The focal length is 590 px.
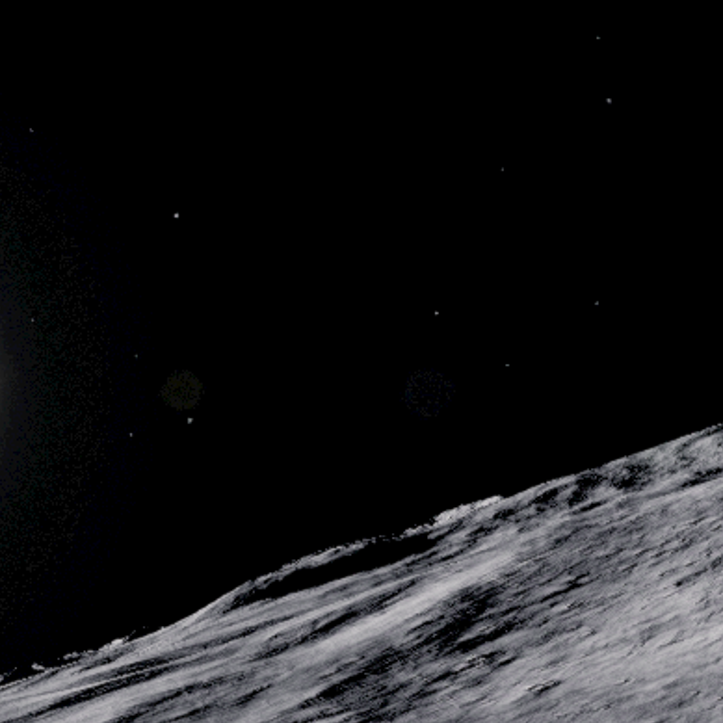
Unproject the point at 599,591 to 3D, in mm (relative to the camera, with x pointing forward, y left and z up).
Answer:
(27778, -10421, -10645)

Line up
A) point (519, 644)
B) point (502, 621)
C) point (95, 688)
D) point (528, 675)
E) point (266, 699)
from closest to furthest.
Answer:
point (528, 675)
point (519, 644)
point (266, 699)
point (502, 621)
point (95, 688)

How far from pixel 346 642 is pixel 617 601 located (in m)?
16.1

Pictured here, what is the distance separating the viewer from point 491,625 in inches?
1084

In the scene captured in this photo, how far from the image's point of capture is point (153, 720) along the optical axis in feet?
88.0

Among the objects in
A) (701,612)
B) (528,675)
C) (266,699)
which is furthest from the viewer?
(266,699)

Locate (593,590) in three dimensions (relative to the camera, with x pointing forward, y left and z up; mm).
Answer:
(28350, -10392, -10788)

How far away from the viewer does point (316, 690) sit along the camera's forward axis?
2487 cm

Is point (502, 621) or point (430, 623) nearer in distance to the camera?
point (502, 621)

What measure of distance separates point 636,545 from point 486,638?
1351 cm

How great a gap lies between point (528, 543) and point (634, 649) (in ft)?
123

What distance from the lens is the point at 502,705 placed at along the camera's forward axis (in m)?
16.7

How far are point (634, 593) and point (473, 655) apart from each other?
7.51 m

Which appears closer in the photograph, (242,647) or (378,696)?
(378,696)

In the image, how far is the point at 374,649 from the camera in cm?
2964

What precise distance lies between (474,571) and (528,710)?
33.1m

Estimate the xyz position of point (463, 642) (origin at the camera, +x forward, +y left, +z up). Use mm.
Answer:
(26184, -4269, -12559)

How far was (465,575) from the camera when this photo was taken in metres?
47.2

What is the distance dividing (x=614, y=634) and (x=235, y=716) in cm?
1535

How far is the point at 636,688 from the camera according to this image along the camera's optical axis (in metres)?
15.0

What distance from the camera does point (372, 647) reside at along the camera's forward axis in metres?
30.2

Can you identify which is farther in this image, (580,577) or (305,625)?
(305,625)

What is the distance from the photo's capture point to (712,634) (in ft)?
58.5
